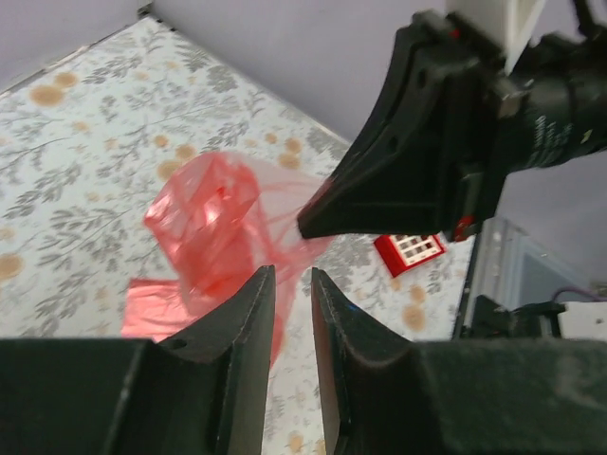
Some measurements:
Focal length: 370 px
- Looking at this photo, what's the depth of the spot at (348, 250)? Answer in cm. Digits only.
= 55.8
- For my depth test, please say which of the spot at (292, 312) and the spot at (538, 110) is the farther object.
= spot at (292, 312)
- Say which is nearer to the lens: the spot at (428, 133) or the spot at (322, 100).
= spot at (428, 133)
- How far apart are the spot at (141, 213) and the spot at (348, 250) in real space, point to point? Answer in cm. Digits only.
= 29.3
- Quick one: depth of the spot at (141, 213)? Answer in cm. Digits only.
= 47.7
- Give me the range from the camera to the spot at (406, 81). Answer in cm. Digits only.
= 17.2
